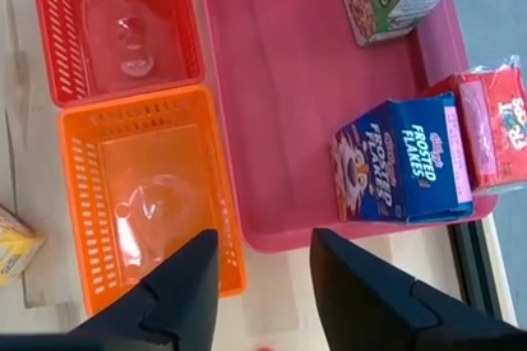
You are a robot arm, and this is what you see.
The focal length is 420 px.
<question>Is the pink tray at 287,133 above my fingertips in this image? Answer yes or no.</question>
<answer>Yes.</answer>
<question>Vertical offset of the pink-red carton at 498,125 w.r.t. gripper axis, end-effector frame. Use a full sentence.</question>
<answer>The TCP, moving up or down in the tool frame to center on the pink-red carton at 498,125, needs to go 4 mm up.</answer>
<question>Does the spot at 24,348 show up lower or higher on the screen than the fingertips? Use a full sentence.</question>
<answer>In the photo, the spot at 24,348 appears lower than the fingertips.</answer>
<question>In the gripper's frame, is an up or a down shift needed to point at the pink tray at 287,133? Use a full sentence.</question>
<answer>In the end effector's frame, the vertical direction toward the pink tray at 287,133 is down.</answer>
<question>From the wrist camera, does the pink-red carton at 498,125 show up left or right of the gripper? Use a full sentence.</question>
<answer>To reach the pink-red carton at 498,125, the hand has to go right.</answer>
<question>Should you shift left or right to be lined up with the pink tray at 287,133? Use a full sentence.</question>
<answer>To line up with the pink tray at 287,133, the gripper must shift right.</answer>
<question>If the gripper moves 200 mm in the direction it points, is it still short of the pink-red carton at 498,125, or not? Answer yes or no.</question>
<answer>no</answer>
